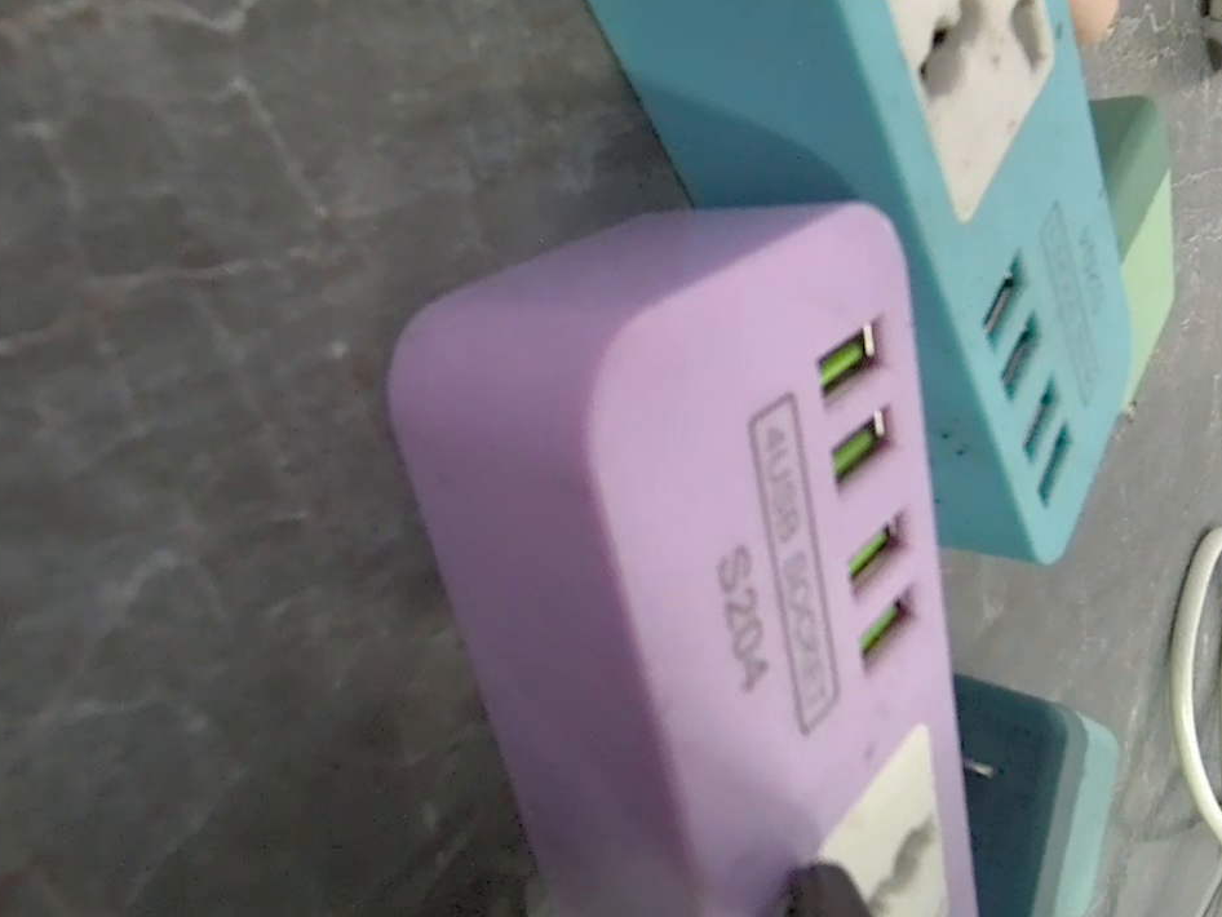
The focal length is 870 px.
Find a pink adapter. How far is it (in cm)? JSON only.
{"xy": [651, 401], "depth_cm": 7.1}
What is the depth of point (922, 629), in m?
0.10
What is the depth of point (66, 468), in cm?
6.9
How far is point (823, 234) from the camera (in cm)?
8.3
